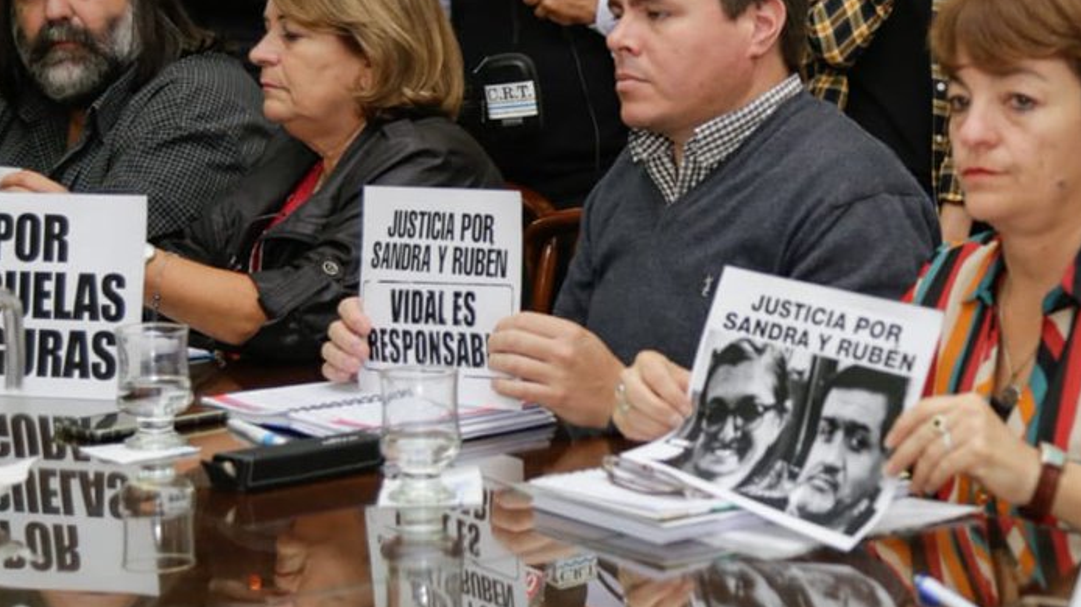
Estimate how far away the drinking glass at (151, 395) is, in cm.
232.2
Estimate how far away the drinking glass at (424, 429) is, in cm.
207.8
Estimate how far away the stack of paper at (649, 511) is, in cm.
196.4
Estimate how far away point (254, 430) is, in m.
2.396
